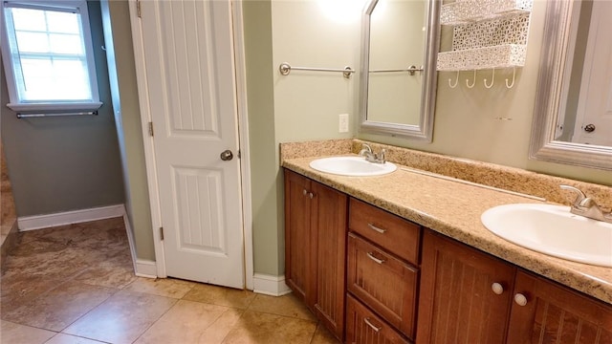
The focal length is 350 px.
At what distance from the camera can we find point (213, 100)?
210 centimetres

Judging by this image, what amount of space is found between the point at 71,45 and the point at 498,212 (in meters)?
3.78

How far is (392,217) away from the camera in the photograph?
52.2 inches

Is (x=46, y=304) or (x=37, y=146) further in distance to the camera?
(x=37, y=146)

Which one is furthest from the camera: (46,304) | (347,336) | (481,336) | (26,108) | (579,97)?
(26,108)

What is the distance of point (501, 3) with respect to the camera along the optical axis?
4.43ft

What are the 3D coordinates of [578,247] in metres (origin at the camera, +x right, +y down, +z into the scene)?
(0.86, 0.24, 1.11)

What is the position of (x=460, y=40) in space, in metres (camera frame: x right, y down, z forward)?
(0.70, -0.59, 1.59)

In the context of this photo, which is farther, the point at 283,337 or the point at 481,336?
the point at 283,337

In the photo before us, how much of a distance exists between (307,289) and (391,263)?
0.80 m

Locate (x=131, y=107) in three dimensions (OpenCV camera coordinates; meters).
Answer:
(-1.12, -0.41, 2.27)

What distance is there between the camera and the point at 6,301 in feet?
7.30

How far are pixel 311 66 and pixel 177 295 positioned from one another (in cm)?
168

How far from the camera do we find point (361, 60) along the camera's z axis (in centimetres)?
219

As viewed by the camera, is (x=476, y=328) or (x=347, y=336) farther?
(x=347, y=336)

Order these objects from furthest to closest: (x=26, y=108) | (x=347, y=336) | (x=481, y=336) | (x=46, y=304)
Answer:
1. (x=26, y=108)
2. (x=46, y=304)
3. (x=347, y=336)
4. (x=481, y=336)

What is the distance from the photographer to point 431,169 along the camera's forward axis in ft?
5.84

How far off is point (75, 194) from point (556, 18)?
3998 mm

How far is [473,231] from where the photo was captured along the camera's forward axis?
1022 millimetres

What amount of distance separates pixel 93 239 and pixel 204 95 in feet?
6.60

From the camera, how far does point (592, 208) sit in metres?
1.11

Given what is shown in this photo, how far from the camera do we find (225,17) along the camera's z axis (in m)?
1.96

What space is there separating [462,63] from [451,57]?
2.6 inches
